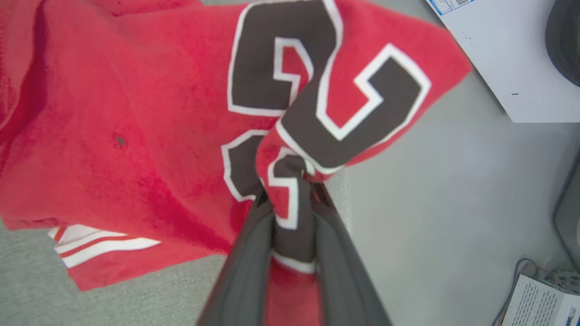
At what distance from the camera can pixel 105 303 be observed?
147 mm

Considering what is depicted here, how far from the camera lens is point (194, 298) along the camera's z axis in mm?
171

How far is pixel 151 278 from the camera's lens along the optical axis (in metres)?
0.156

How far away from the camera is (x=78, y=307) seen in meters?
0.141

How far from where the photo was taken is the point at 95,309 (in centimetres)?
14.5

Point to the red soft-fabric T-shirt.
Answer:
[126, 136]

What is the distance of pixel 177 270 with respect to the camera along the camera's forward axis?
0.533 feet
